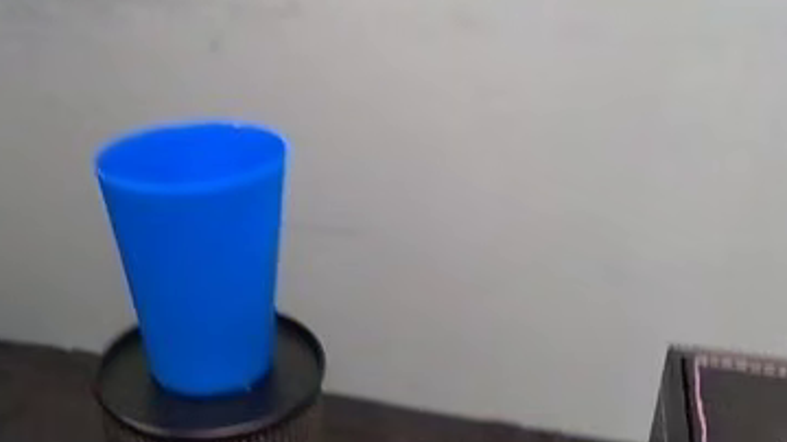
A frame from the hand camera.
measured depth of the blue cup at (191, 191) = 25cm.
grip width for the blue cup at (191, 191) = 5cm.
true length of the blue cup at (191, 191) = 10cm.
